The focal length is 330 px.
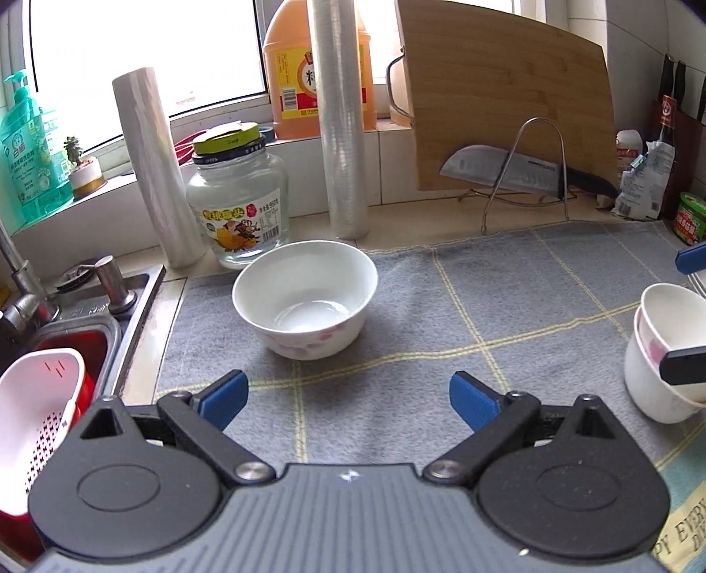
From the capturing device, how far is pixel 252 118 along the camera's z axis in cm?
45.1

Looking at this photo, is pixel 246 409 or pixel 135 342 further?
pixel 135 342

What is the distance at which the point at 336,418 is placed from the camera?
0.689 feet

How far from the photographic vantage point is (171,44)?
1.207 ft

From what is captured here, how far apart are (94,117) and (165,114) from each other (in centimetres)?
30.1

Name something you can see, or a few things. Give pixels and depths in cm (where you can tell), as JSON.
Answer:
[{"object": "red-and-white basket", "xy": [39, 419]}, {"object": "bamboo cutting board", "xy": [507, 92], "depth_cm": 31.7}, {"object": "wire rack", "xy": [520, 171]}, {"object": "glass jar", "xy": [239, 195]}]

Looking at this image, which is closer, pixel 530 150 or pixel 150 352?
pixel 150 352

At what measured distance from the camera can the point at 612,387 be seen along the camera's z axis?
19.6 cm

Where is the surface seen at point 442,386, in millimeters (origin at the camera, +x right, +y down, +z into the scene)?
(66, 64, 222)

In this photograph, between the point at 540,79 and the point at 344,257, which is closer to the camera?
the point at 344,257

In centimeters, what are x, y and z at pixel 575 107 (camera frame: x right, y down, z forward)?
(32.1, -26.7, 32.7)

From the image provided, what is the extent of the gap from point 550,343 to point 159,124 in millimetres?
444

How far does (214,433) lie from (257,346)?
0.19 meters

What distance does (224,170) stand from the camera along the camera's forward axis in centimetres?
29.5

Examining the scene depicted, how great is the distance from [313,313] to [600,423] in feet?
0.80

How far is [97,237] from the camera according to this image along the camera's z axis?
39.8cm

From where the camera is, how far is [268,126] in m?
0.44

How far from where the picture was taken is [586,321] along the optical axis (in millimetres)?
253
